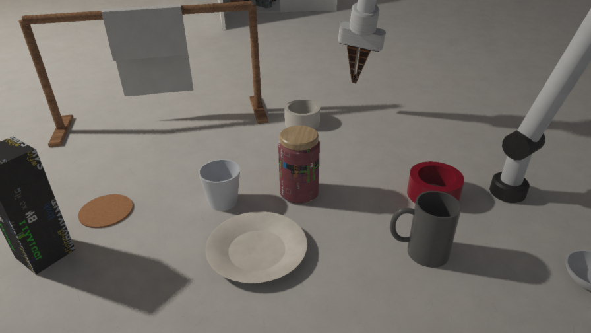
From where the picture was taken, the cup at column 221, row 190 is about 33in away.
In the comparison between the jar at column 299, row 164 and the box at column 30, row 209, the closer to the camera is the box.
The surface at column 337, row 92 sits 54in from the camera.
